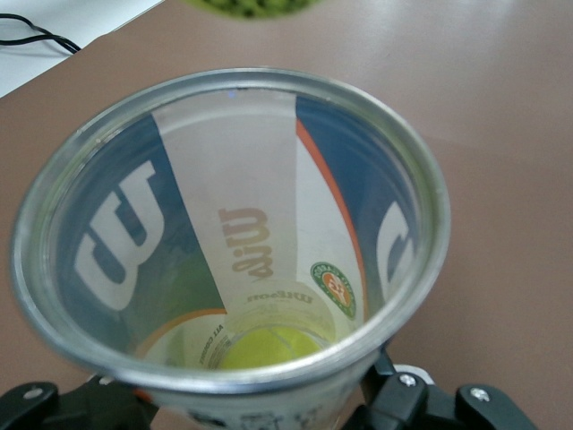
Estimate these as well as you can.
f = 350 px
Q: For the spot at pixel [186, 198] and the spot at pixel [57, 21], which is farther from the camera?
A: The farther one is the spot at pixel [57, 21].
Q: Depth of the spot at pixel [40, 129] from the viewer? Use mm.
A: 377 millimeters or so.
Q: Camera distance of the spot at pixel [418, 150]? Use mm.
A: The spot at pixel [418, 150] sits about 123 millimeters away.
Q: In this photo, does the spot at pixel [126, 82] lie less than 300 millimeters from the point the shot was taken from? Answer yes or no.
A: no
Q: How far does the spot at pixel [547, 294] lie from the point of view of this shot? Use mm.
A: It's roughly 300 millimeters from the lens.
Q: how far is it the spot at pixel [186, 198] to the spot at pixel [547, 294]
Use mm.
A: roughly 314 millimeters
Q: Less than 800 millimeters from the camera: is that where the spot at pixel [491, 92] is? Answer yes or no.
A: yes
